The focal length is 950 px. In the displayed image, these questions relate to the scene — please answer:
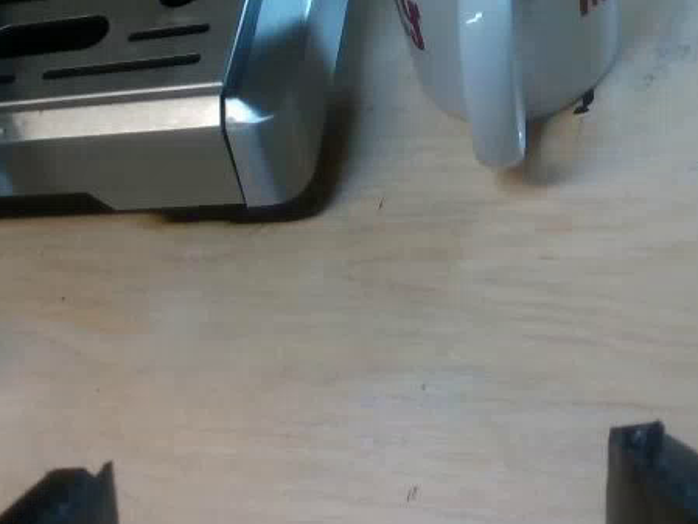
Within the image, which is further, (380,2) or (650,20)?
(380,2)

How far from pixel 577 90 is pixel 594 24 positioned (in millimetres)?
28

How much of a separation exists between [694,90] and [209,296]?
0.645 feet

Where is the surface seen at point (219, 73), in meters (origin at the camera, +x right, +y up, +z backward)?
(-0.046, 0.068, -0.345)

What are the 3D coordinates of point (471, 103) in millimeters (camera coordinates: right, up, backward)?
(39, 51, -306)

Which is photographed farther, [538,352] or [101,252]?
[101,252]

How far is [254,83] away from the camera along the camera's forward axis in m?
0.343

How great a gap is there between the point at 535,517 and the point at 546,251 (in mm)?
97

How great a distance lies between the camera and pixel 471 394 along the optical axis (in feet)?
1.024

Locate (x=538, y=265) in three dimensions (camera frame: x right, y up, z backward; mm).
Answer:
(66, -1, -333)

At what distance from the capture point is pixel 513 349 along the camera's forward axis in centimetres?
31.7

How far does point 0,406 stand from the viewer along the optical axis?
36.0 centimetres

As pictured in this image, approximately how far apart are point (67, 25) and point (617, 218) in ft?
0.750

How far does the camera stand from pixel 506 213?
34.9 centimetres

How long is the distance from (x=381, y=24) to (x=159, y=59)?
11.1 centimetres

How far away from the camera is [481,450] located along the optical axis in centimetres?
30.0

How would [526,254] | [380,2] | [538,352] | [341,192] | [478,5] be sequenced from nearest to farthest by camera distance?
[478,5] < [538,352] < [526,254] < [341,192] < [380,2]

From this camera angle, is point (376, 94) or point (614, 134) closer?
point (614, 134)

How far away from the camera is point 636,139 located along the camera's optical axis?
1.158ft

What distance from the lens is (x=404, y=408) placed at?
0.315 m

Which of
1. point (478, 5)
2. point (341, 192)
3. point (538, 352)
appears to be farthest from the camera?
point (341, 192)

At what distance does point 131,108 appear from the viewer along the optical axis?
351 mm

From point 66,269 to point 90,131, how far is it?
0.218 ft
